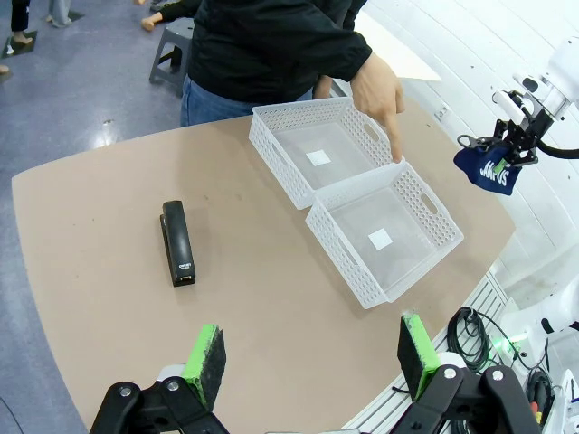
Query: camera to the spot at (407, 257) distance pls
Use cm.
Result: 64.5 centimetres
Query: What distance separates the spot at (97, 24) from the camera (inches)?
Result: 78.7 inches
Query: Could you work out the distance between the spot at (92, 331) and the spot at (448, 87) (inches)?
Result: 92.3 inches
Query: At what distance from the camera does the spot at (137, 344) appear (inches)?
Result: 14.8 inches
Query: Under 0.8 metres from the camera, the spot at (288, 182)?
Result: Yes
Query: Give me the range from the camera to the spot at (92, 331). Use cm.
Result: 35.7 centimetres
